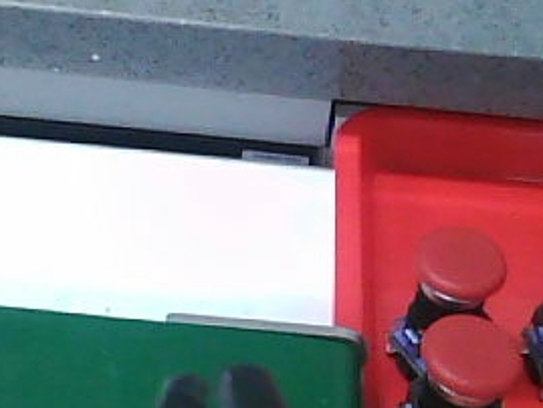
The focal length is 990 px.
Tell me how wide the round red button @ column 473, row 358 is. around 3.4 centimetres
